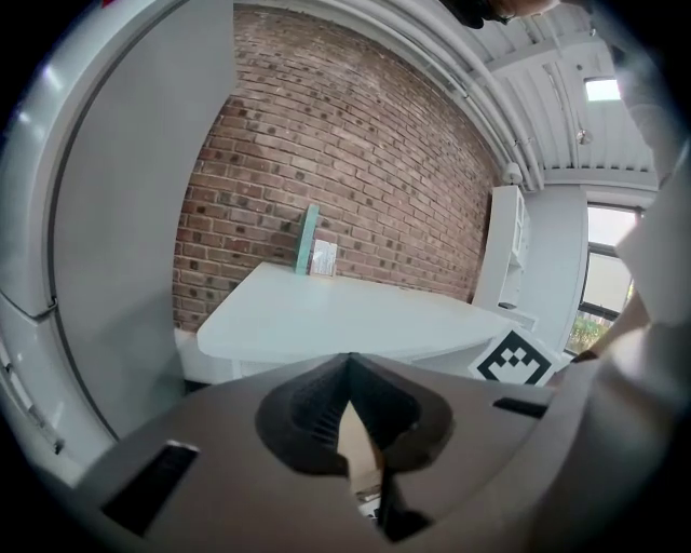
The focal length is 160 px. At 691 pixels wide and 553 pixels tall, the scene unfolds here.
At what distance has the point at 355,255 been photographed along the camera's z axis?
0.801m

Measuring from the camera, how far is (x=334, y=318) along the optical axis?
0.256 metres

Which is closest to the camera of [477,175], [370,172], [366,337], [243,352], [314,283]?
[243,352]

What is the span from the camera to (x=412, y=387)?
6.2 centimetres

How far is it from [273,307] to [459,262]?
1.429 metres

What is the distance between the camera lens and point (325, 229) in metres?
0.715

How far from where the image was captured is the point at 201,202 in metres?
0.485

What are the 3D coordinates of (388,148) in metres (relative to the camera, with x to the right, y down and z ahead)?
(0.235, -0.704, 0.740)

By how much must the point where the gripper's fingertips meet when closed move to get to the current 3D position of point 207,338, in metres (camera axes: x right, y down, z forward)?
(-0.131, 0.002, 0.006)

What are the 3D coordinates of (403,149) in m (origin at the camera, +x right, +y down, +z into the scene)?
(0.337, -0.743, 0.777)

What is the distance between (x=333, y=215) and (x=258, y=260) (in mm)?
381

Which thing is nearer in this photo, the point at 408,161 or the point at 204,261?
the point at 204,261

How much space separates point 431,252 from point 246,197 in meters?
1.086

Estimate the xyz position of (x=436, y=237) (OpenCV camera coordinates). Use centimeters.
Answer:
(62.5, -27.4, 101.2)

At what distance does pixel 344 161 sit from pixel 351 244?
1.326 ft

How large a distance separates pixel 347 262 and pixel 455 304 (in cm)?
60.8

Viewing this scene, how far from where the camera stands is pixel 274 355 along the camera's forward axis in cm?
13.6

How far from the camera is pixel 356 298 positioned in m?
0.419

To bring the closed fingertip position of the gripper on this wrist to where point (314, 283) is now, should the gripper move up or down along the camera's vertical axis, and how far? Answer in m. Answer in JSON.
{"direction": "up", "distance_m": 0.034}

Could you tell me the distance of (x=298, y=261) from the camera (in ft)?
1.770

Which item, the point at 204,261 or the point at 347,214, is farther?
the point at 347,214

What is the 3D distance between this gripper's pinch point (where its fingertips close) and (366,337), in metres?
0.110

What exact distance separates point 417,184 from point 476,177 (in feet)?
2.878

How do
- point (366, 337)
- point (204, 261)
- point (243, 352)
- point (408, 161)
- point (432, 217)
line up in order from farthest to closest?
1. point (432, 217)
2. point (408, 161)
3. point (204, 261)
4. point (366, 337)
5. point (243, 352)

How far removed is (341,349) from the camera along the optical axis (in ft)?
0.560

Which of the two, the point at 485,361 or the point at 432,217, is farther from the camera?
the point at 432,217

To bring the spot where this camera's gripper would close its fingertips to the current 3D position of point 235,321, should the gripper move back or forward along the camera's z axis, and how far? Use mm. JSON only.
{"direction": "forward", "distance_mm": 51}
